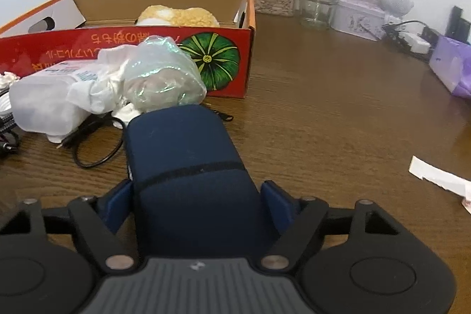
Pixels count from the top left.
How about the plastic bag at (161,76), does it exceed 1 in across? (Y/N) Y.
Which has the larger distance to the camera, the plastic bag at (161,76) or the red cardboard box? It's the red cardboard box.
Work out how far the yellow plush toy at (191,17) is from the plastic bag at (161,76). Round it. The distance is about 6 in.
